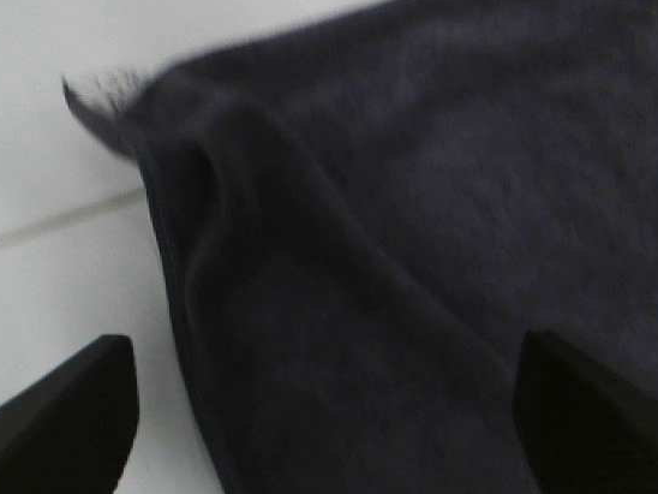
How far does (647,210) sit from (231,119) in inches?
7.47

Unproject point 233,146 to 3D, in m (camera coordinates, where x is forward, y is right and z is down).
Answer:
(0.249, -0.040, -0.043)

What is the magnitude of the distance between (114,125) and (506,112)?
17.7 cm

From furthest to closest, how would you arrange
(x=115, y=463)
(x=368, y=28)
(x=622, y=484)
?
(x=368, y=28) > (x=115, y=463) > (x=622, y=484)

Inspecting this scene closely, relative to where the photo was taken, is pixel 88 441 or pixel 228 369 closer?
pixel 88 441

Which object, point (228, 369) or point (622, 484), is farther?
point (228, 369)

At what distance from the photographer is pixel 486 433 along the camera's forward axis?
238 millimetres

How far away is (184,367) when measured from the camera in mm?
232

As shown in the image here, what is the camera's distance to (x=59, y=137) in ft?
0.823

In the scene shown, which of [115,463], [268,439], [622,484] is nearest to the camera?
[622,484]

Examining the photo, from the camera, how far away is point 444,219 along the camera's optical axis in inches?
10.18

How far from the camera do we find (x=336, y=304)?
24.4 centimetres

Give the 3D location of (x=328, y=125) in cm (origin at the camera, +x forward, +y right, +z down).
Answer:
(26.4, 0.0, -5.5)

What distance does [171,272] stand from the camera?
9.42 inches

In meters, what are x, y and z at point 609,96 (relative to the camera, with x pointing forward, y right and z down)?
(0.282, 0.133, -0.072)

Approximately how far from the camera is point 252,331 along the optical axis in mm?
238

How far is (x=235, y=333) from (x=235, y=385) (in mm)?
20

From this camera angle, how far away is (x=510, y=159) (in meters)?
0.269

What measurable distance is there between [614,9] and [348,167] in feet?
0.533

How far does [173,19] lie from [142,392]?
0.541ft

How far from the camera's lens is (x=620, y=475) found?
0.286ft

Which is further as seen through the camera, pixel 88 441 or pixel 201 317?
pixel 201 317
